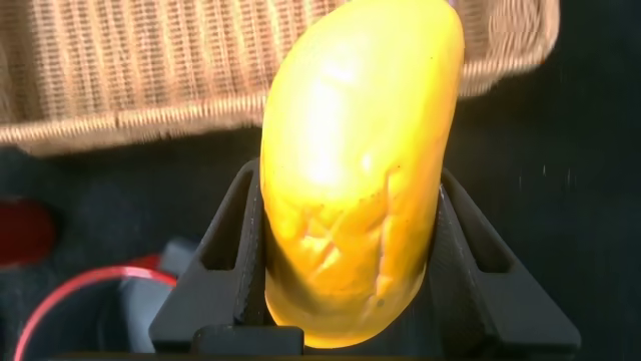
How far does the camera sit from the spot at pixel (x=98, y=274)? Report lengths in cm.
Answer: 20.1 centimetres
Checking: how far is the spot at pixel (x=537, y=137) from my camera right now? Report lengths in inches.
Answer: 9.9 inches
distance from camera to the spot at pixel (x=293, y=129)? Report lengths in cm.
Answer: 9.3 centimetres
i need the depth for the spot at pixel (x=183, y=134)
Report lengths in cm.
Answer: 26.2 centimetres
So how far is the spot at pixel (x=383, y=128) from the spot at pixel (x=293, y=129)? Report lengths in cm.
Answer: 2.5 centimetres
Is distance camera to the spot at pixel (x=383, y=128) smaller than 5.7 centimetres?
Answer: No
